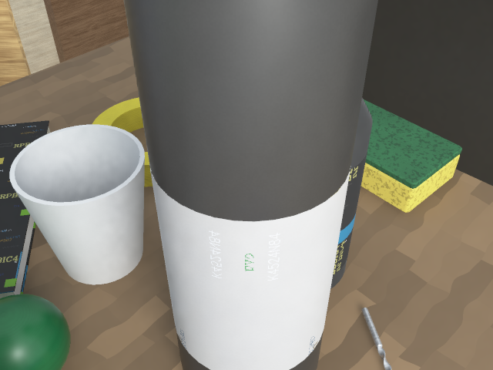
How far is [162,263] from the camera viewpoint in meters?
0.38

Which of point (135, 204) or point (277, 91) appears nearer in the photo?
point (277, 91)

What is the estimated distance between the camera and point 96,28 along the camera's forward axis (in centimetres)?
199.3

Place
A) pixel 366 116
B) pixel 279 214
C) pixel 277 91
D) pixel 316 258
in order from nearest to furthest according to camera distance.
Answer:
1. pixel 277 91
2. pixel 279 214
3. pixel 316 258
4. pixel 366 116

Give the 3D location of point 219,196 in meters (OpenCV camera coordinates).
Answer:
(-0.010, 0.004, 0.187)

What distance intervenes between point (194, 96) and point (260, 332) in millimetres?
127

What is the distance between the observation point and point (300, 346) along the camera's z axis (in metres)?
0.26

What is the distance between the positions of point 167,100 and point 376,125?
12.68 inches

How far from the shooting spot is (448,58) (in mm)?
679

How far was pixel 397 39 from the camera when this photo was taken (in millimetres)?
718

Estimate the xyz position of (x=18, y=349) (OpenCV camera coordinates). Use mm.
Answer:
(-120, 87, 271)

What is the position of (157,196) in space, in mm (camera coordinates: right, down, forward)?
(-38, 5, 217)

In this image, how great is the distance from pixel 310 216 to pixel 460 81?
0.57m

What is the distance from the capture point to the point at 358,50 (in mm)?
166

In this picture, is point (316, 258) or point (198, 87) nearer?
point (198, 87)

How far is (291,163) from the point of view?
7.01 inches

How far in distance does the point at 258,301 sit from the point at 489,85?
55.9 centimetres

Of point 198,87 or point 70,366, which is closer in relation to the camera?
point 198,87

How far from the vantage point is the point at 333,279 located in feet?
1.17

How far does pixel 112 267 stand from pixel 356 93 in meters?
0.24

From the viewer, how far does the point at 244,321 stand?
0.772 ft

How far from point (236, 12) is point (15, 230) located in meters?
0.31

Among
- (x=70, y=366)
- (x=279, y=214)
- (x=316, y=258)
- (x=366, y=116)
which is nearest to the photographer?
(x=279, y=214)
